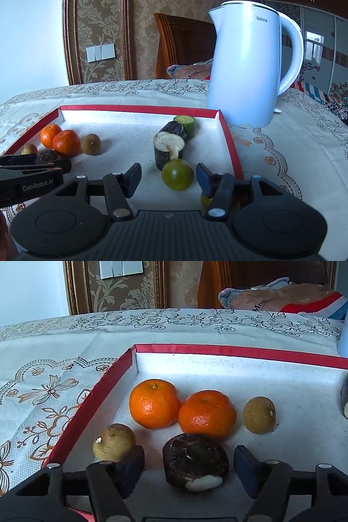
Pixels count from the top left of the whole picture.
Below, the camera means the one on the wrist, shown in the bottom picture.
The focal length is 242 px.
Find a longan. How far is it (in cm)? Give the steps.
Position in the image: (259, 414)
Edges: (258, 396), (260, 434)
Size in pixels = sqrt((260 - 258)^2 + (434 - 396)^2) = 38 px
Real size ≈ 3.1 cm
Distance from the camera = focal length * real size / size in pixels = 242 * 3.1 / 38 = 19.7 cm
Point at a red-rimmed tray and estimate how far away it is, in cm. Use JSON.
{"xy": [257, 354], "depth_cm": 25.4}
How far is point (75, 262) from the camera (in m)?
0.650
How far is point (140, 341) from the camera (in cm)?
35.7
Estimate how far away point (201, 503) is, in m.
0.141
